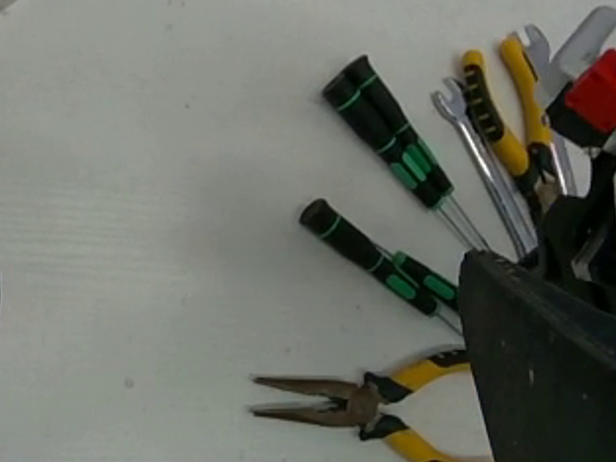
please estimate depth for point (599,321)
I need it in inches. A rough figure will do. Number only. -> 4
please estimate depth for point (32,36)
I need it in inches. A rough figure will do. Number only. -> 14
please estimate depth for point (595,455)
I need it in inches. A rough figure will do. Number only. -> 4
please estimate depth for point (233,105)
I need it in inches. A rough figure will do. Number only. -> 16
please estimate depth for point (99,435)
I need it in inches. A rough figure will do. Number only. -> 14
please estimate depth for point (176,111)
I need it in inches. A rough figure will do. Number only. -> 15
